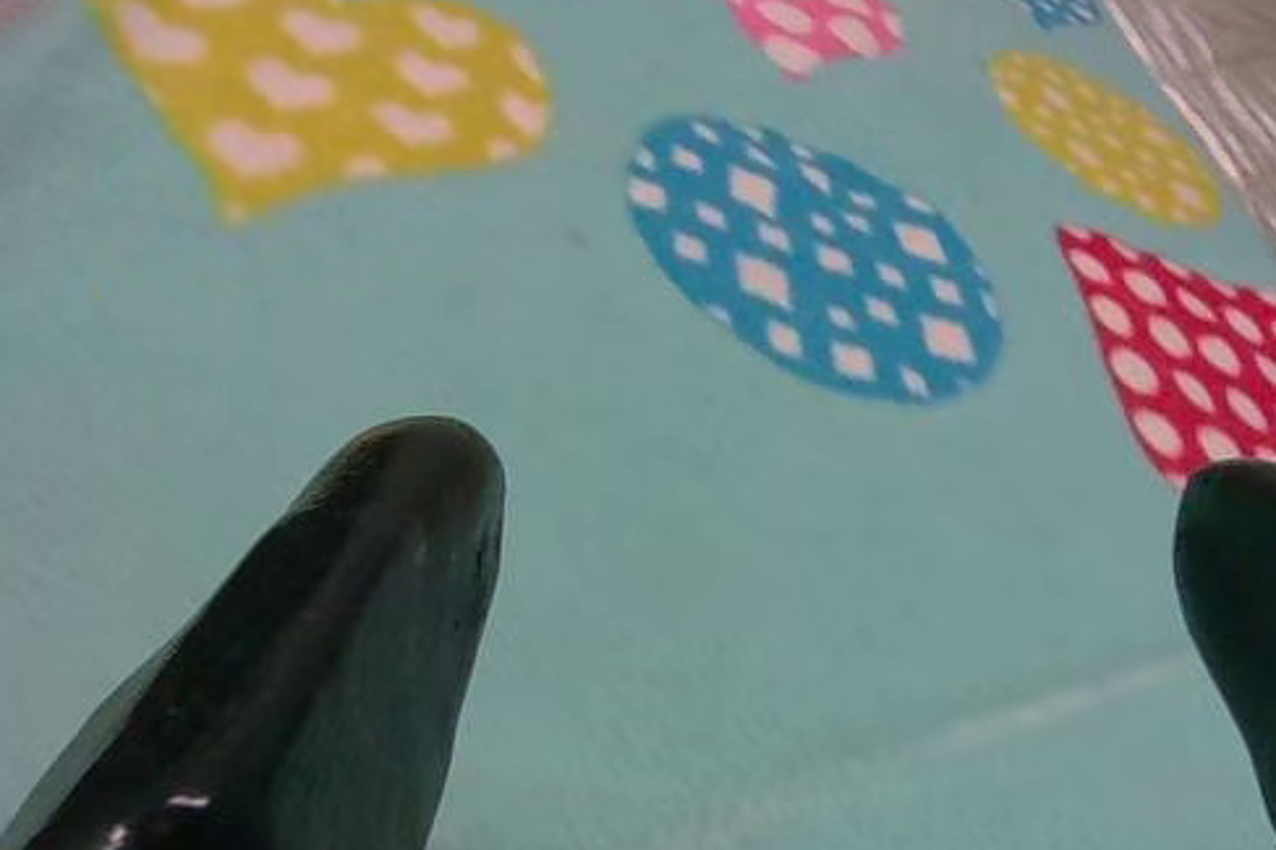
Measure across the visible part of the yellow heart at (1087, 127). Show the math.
Physical size: about 12.9 cm
Edges: (992, 71), (1216, 205)
Size in pixels = sqrt((1216 - 992)^2 + (205 - 71)^2) = 261 px
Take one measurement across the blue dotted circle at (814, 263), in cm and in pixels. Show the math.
Physical size: about 12.6 cm
Edges: (632, 165), (994, 360)
Size in pixels = sqrt((994 - 632)^2 + (360 - 165)^2) = 411 px
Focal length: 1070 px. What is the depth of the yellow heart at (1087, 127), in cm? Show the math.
Depth = focal length * physical size / size in pixels = 1070 * 12.9 / 261 = 52.9 cm
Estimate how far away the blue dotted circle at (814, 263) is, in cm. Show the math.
Depth = focal length * physical size / size in pixels = 1070 * 12.6 / 411 = 32.8 cm
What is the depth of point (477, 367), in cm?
23.4
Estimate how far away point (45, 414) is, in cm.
17.8
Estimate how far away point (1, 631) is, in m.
0.15
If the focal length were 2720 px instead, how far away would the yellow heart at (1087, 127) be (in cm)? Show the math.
Depth = focal length * physical size / size in pixels = 2720 * 12.9 / 261 = 134.4 cm
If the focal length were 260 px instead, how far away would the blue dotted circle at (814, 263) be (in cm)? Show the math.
Depth = focal length * physical size / size in pixels = 260 * 12.6 / 411 = 8.0 cm
